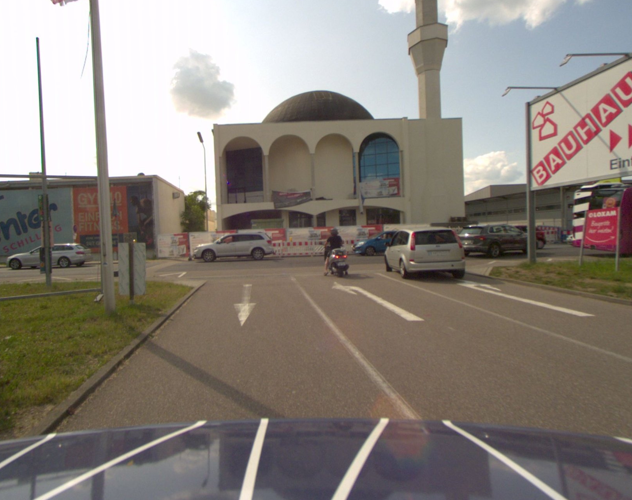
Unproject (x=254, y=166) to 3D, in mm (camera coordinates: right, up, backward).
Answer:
(-6874, 9034, -37384)

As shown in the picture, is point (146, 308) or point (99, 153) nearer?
point (99, 153)

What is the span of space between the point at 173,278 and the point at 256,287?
18.4 feet

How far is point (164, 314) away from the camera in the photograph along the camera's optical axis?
23.1 ft

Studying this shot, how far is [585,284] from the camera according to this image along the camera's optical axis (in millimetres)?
10217

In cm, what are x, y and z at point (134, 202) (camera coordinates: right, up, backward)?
(-1677, 431, -3022)

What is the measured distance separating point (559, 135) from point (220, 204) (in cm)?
2529

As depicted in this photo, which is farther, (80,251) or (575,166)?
(80,251)

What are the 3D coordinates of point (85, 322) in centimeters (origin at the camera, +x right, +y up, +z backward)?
(-422, -132, -594)

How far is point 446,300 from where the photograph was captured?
8.79 metres

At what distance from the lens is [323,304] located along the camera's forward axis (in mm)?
8243

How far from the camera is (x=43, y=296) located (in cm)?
908

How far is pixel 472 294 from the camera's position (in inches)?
373

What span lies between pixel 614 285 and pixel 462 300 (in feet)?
12.6

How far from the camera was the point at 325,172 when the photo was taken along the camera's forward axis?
34735mm

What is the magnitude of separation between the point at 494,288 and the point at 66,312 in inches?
420

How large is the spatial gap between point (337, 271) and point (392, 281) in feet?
5.78

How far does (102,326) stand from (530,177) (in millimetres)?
13349

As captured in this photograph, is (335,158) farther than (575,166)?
Yes

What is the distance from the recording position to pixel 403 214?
3486cm

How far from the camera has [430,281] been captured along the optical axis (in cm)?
1176

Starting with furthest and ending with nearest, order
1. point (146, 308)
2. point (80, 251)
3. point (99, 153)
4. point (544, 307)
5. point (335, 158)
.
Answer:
1. point (335, 158)
2. point (80, 251)
3. point (544, 307)
4. point (146, 308)
5. point (99, 153)

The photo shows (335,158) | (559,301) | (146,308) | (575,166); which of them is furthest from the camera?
(335,158)
